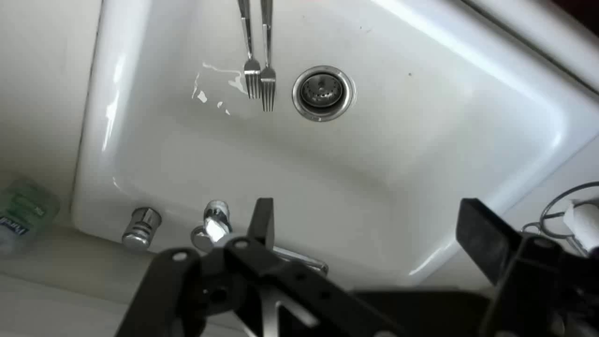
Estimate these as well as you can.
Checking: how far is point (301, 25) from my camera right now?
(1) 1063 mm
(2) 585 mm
2

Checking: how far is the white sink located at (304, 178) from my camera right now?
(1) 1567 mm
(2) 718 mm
2

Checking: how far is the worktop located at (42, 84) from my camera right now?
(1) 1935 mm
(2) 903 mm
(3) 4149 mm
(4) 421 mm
4

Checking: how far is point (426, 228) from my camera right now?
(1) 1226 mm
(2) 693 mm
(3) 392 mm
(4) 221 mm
2

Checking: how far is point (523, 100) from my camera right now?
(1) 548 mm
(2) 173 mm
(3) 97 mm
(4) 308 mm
1

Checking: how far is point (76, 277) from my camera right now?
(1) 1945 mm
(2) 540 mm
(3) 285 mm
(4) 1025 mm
2

